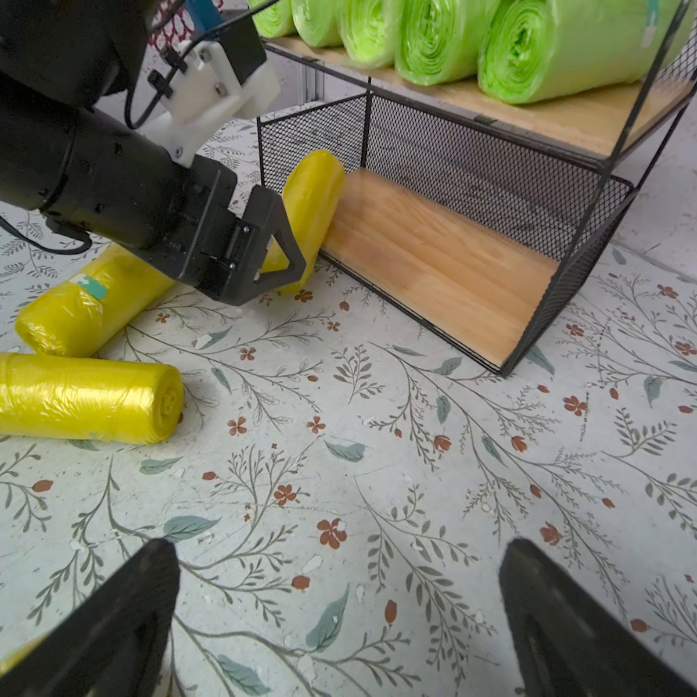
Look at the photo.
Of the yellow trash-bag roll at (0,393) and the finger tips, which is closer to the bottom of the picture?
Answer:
the finger tips
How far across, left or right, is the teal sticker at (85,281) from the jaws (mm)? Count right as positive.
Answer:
-190
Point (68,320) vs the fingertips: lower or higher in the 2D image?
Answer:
higher
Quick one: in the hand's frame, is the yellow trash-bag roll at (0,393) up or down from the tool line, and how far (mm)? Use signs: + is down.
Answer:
42
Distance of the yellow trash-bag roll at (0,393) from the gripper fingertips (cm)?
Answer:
24.6
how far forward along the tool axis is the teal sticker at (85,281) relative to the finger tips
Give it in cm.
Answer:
21.2
